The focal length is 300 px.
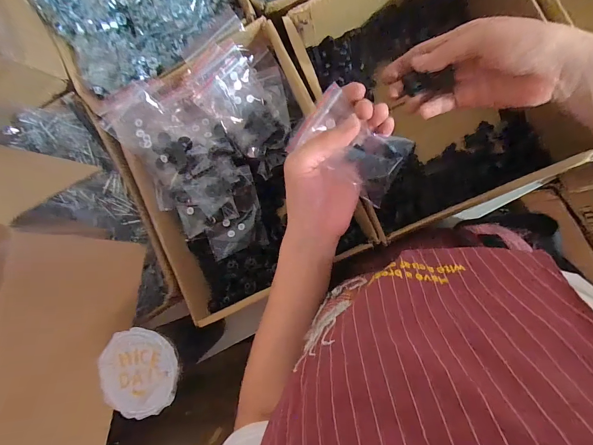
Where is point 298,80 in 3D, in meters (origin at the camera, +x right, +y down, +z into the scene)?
(0.003, -0.173, 0.370)

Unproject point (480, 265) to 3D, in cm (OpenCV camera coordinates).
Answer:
(15.0, 3.5, 24.8)

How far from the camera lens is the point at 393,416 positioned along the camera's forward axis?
0.663 ft

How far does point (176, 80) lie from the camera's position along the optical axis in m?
0.397

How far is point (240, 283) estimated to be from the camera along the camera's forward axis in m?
0.441

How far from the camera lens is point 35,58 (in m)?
0.392

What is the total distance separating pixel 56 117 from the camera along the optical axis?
0.436 meters

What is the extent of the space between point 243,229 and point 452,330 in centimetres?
30.8

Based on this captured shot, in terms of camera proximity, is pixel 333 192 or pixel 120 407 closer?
pixel 333 192

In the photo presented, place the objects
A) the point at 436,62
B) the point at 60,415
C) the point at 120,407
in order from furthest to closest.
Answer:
the point at 60,415
the point at 120,407
the point at 436,62

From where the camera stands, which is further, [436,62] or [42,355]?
[42,355]

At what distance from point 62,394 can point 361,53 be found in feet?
1.989

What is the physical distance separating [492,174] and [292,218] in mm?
302

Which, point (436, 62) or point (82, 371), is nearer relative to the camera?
point (436, 62)

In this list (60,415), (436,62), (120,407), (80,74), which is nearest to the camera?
(436,62)

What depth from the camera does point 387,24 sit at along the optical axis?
435 millimetres

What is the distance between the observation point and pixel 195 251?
438 mm

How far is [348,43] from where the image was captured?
434mm

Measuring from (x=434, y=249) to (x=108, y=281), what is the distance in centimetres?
43.7

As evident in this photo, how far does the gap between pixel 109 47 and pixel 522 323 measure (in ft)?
1.835

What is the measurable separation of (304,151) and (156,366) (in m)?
0.268

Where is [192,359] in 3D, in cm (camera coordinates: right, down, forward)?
(-15.6, 20.6, 45.7)

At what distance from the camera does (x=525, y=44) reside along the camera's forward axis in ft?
0.787
